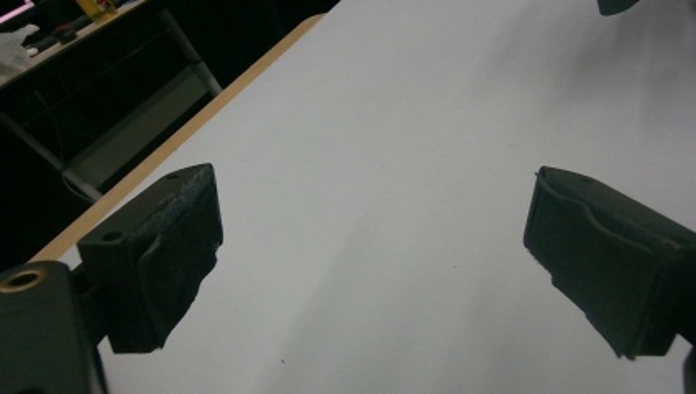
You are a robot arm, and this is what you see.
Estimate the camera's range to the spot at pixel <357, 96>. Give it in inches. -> Approximately 14.1 inches.
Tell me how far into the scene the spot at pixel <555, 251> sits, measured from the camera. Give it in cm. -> Approximately 8.5 centimetres.
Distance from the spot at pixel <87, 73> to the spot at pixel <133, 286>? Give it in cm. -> Approximately 185.5 centimetres.
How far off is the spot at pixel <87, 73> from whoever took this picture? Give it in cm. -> Approximately 149.0 centimetres.
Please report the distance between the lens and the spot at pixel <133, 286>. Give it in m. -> Approximately 0.066 metres.
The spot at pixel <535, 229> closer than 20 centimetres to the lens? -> Yes.
